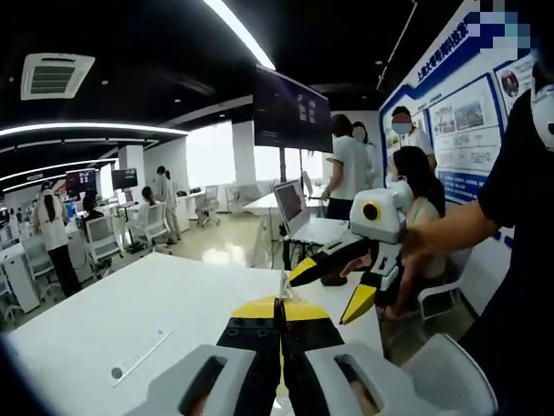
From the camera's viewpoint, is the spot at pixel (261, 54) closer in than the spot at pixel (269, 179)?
Yes
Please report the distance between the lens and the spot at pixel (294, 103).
0.79 meters
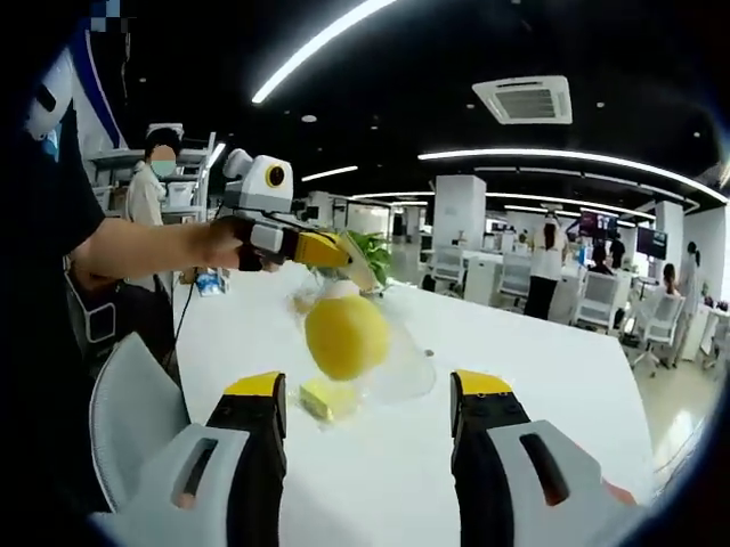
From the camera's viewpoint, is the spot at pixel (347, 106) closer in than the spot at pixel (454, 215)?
Yes
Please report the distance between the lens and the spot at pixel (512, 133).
2.69 meters
